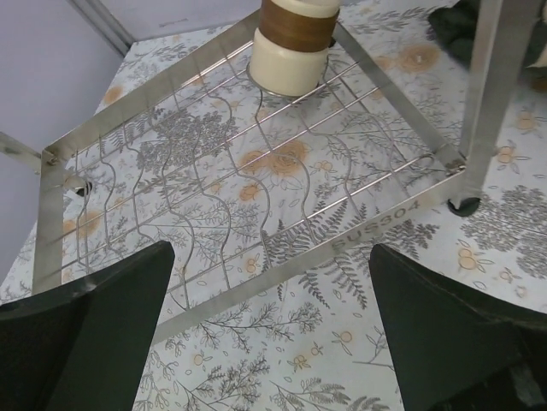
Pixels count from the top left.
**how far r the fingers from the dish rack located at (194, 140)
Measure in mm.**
Approx. 310 mm

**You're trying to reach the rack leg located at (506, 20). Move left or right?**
Right

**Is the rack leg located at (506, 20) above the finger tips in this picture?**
Yes

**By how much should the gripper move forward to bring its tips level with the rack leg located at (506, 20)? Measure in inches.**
Approx. 2.3 in

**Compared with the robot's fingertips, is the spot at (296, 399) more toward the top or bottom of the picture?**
Bottom

